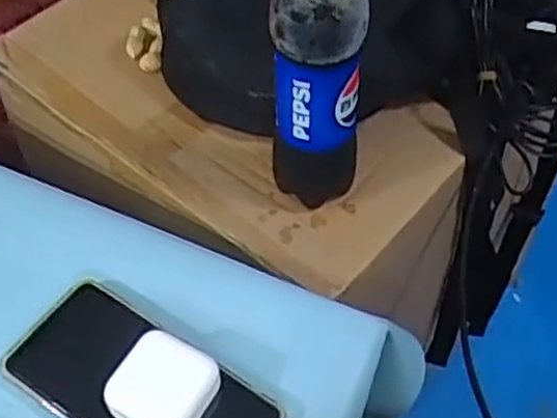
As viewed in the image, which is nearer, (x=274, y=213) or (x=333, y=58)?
(x=333, y=58)

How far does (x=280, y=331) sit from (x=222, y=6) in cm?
27.3

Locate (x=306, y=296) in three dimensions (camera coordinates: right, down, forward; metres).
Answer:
(0.019, 0.058, 0.525)

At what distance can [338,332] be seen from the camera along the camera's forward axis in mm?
504

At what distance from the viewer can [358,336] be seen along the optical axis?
1.643ft

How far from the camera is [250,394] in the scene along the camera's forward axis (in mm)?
476

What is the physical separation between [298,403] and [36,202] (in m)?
0.239

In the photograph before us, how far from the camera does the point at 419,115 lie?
669mm

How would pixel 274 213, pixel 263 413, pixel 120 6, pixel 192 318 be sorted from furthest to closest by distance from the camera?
pixel 120 6 > pixel 274 213 > pixel 192 318 > pixel 263 413

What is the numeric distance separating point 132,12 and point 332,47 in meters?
0.332

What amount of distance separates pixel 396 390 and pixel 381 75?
10.26 inches

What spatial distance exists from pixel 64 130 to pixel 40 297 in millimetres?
201

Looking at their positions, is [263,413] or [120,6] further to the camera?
[120,6]

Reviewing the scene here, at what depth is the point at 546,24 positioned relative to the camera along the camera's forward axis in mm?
656

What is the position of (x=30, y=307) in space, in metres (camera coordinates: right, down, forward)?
(-0.159, 0.063, 0.515)

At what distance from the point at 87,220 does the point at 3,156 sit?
1.378 feet

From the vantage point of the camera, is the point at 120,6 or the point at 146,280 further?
the point at 120,6

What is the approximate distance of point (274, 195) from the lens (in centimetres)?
61.2

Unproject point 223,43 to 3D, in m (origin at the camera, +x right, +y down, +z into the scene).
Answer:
(-0.044, -0.133, 0.625)

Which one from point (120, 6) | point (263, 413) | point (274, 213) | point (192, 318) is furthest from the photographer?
point (120, 6)

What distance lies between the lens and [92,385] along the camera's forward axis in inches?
19.15

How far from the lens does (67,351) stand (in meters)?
0.502

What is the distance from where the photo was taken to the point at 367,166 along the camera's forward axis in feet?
2.000
